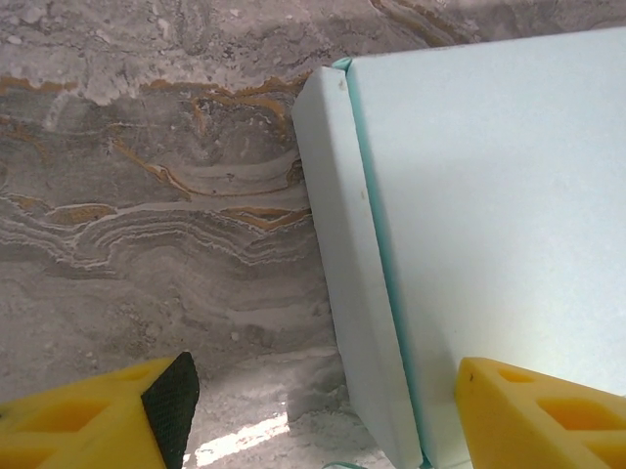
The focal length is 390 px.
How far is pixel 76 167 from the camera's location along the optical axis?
0.108 m

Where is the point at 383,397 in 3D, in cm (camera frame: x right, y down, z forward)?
(1.6, 3.9, 9.3)

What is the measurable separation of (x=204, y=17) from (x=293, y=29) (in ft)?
0.093

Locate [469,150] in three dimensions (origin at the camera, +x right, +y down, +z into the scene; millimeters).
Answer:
(38, -21, 96)

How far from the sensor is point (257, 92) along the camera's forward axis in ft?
0.402

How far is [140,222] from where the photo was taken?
11.3 centimetres

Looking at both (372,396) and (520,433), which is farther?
(372,396)

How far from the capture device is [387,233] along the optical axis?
89 millimetres

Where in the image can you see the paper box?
[489,215]

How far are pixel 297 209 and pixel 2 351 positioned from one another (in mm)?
92

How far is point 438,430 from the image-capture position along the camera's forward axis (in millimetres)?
93

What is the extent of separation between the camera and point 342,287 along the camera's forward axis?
0.106m

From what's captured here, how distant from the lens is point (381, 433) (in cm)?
10.0

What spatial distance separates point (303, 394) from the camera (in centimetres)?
12.8

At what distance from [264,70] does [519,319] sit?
0.106 meters

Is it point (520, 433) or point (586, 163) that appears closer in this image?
point (520, 433)

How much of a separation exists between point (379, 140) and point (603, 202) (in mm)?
74

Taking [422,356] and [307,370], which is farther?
[307,370]
